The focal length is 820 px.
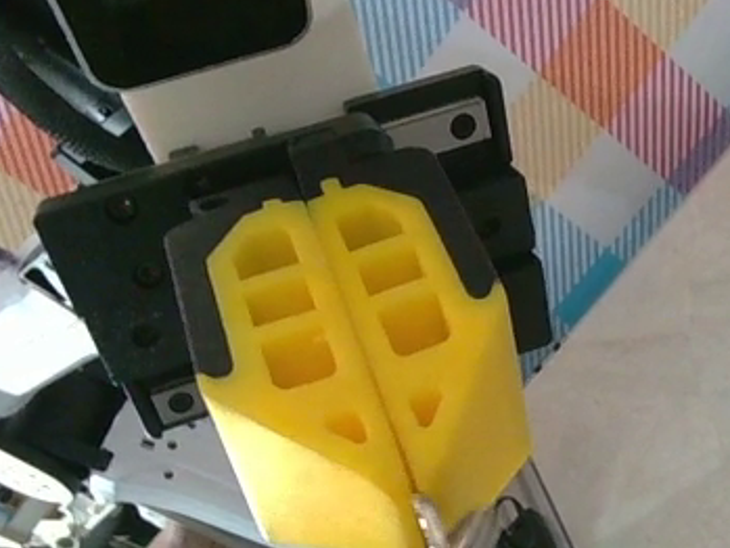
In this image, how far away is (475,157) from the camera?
186 mm

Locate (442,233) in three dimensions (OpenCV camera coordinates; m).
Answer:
(0.013, -0.007, 0.140)

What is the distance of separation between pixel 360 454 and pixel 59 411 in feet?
1.38

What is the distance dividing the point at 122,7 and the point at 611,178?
719 millimetres

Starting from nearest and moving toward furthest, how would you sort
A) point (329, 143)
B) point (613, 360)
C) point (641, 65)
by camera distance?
point (329, 143) < point (613, 360) < point (641, 65)

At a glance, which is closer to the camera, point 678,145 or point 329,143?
point 329,143

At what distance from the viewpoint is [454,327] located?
12.6 centimetres

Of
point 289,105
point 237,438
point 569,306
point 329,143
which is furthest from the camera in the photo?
point 569,306

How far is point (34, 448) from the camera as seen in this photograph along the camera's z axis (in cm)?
48.2

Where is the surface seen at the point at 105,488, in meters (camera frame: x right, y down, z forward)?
(-0.154, 0.128, 0.495)

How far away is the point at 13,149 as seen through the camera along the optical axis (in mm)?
727

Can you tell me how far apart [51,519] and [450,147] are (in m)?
1.30

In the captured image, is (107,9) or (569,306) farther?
(569,306)

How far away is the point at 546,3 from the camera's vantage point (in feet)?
2.41

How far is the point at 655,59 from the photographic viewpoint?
2.498 feet

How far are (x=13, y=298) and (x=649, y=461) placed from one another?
1.463 feet

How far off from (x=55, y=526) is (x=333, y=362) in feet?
4.35

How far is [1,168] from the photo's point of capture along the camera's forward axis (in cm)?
73.3

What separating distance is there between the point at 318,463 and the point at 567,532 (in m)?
0.56

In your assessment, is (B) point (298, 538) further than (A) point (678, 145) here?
No

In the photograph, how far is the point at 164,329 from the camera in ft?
0.59

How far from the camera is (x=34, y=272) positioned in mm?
334

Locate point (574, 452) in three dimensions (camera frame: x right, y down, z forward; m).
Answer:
(0.175, 0.149, 0.672)
